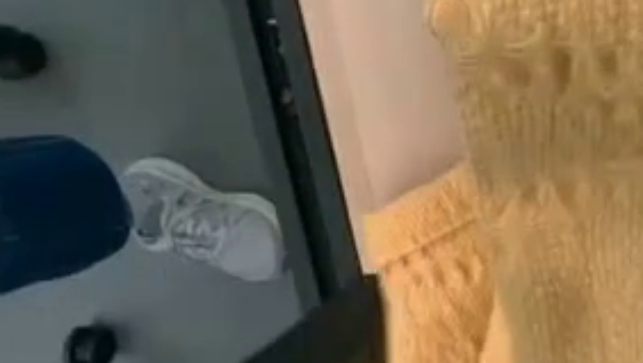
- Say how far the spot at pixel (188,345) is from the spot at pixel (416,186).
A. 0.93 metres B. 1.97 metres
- A
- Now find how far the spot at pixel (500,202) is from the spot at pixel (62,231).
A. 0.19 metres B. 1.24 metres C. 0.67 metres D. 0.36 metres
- C
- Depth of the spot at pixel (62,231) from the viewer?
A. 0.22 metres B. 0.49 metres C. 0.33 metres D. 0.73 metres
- D
